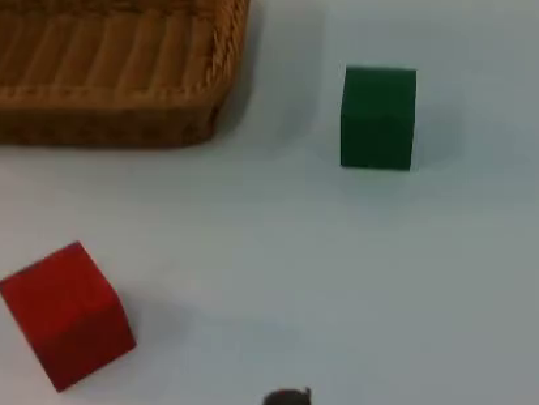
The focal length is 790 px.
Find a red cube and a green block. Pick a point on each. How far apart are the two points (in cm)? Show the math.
Red cube: at (61, 301), depth ≈ 41.6 cm
Green block: at (377, 102), depth ≈ 51.5 cm
Offset across the image ≈ 20.6 cm
Depth offset = 51.5 - 41.6 = 9.9 cm
Total distance = √(offset across the image² + depth offset²) = √(20.6² + 9.9²) = 22.9 cm
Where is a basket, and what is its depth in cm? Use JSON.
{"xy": [102, 39], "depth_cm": 62.5}
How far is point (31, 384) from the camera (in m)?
0.441
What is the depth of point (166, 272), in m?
0.489
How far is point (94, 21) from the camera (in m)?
0.641
